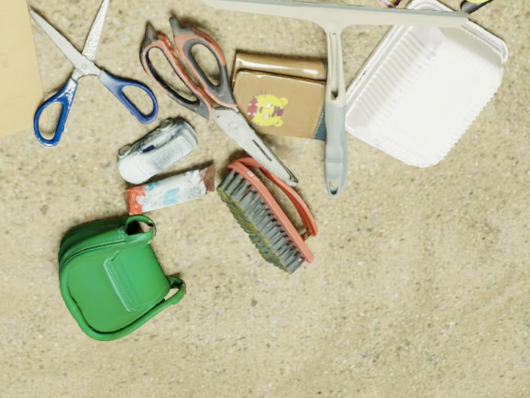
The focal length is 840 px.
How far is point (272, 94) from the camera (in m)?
0.858
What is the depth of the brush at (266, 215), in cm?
92.3
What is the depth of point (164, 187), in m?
0.887
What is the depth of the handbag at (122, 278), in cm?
92.1
